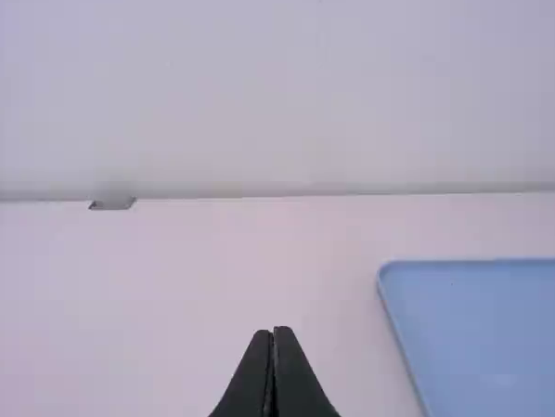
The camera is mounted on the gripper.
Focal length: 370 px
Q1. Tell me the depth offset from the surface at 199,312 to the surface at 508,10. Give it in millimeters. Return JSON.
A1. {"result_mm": 125}

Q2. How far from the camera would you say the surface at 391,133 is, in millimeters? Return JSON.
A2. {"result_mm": 567}

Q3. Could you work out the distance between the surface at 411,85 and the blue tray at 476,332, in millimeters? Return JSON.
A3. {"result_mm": 352}

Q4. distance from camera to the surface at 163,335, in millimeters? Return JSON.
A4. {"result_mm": 338}

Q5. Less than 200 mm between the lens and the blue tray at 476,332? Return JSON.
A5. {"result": false}

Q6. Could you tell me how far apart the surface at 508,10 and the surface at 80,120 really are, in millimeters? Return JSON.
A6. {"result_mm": 620}

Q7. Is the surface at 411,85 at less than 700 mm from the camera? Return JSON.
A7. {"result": true}

